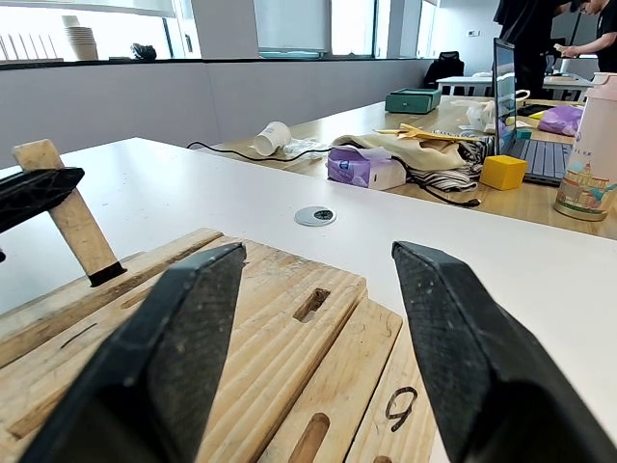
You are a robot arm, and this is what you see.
Check whether the distance from the camera to point (x=344, y=176) is below 87 cm.
A) No
B) Yes
B)
how far between point (x=426, y=165) and point (x=396, y=341)
A) 83.5 cm
B) 41.0 cm
B)
Point (x=396, y=341) — depth?
A) 36.3 cm
B) 18.4 cm
B)
Could you work out the distance between point (x=525, y=175) and point (x=480, y=153)?
A) 8.7 cm
B) 5.2 cm
A)
Which object, point (x=81, y=314) or point (x=426, y=165), has more distance to the camera?
A) point (x=426, y=165)
B) point (x=81, y=314)
A)
Between point (x=525, y=175) and point (x=176, y=272), which is at greater depth?
A) point (x=176, y=272)
B) point (x=525, y=175)
B)
